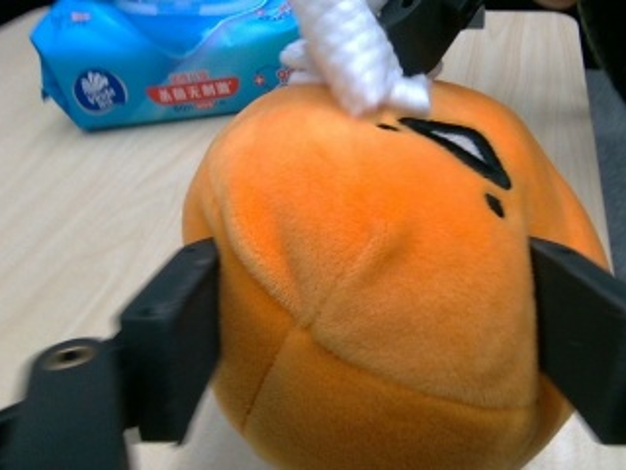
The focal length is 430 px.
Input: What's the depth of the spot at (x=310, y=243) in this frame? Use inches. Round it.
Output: It's 3 in away.
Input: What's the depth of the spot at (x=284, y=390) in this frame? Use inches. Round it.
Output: It's 3 in away.
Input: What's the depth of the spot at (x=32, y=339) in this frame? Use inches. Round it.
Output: It's 8 in away.
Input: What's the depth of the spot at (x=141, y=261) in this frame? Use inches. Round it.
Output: It's 9 in away.
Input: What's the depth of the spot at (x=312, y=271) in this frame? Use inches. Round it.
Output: It's 3 in away.
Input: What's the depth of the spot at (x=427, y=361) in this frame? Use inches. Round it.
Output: It's 3 in away.
